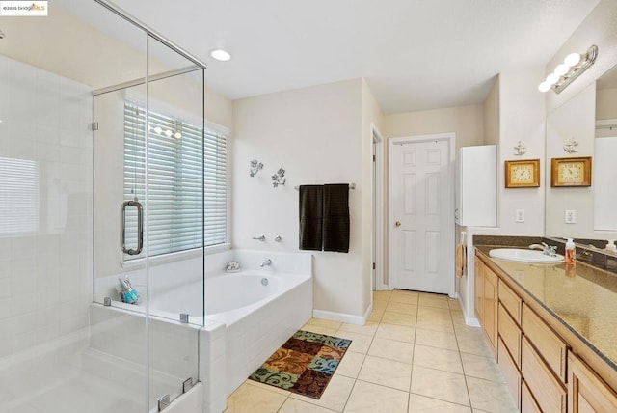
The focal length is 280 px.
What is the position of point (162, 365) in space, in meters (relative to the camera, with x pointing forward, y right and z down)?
(1.68, -0.88, 0.96)

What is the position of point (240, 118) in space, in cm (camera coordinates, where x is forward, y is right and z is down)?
(337, -82, -107)

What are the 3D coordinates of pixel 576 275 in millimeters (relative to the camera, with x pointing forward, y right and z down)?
(1610, 1547, 399)

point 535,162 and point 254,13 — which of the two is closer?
point 254,13

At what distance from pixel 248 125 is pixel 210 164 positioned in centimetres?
65

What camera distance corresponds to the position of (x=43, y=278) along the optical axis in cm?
169

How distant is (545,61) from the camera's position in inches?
95.7

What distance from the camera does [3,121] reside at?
152cm

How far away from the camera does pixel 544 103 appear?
2.52m

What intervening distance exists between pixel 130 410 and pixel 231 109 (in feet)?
9.76

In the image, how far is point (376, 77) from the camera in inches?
110

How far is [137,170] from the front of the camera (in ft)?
6.81

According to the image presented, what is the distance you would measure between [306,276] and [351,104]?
184 cm

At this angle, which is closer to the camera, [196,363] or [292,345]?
[196,363]

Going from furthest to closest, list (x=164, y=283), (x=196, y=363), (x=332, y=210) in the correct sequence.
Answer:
(x=332, y=210), (x=164, y=283), (x=196, y=363)

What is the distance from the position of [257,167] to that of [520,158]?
104 inches

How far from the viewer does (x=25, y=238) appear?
5.26 feet

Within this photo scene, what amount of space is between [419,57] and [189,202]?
2.32m

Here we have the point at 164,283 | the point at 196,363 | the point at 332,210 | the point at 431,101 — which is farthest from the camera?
the point at 431,101

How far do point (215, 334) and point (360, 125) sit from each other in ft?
7.30

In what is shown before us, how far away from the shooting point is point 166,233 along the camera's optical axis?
7.50 feet

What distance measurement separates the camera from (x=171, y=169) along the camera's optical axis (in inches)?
88.9

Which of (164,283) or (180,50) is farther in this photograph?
(164,283)
